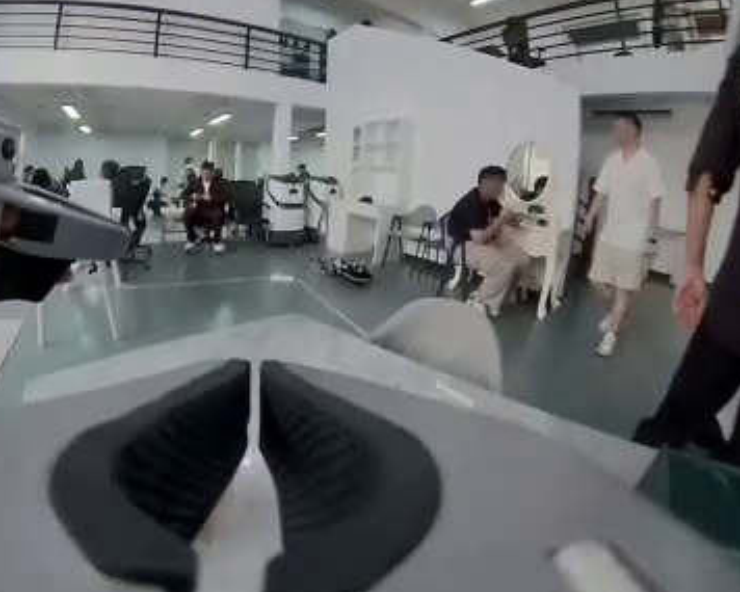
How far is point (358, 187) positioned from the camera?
15.193 ft

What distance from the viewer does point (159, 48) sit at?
2.820m

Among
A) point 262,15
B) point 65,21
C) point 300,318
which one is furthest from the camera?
point 262,15

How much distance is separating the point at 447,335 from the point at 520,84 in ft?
11.034

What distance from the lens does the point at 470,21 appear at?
646.0 centimetres

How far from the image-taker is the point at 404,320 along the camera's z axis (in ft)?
3.014

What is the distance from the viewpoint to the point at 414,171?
13.409 feet

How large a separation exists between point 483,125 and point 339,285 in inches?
94.97

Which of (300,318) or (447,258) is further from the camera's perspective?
(447,258)

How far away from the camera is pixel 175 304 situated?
228.8cm

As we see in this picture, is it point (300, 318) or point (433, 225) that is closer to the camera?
point (300, 318)

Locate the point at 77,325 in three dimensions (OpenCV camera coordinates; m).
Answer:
(-1.958, 0.351, 1.609)

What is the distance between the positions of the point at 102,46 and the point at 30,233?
202.58 inches

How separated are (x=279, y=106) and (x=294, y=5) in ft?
10.059

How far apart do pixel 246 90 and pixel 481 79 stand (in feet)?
11.290

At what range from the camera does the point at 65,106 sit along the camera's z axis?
9.462 ft

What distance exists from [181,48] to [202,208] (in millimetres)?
2632

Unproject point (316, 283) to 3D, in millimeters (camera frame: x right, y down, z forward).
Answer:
(-536, -119, 3277)

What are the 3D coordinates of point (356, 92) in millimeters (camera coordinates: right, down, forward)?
(-26, -3142, 4332)

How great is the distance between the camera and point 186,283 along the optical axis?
8.902 ft

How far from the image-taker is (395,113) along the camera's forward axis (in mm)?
3998

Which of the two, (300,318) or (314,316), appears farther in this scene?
(314,316)

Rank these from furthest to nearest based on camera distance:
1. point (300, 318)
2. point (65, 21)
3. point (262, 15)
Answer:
point (262, 15), point (65, 21), point (300, 318)
